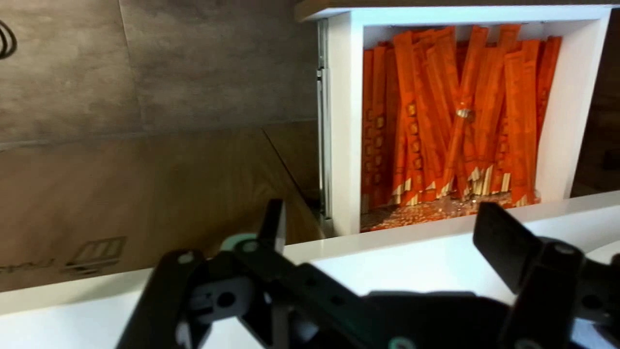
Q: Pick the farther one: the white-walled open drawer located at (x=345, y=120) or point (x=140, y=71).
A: Point (x=140, y=71) is the more distant one.
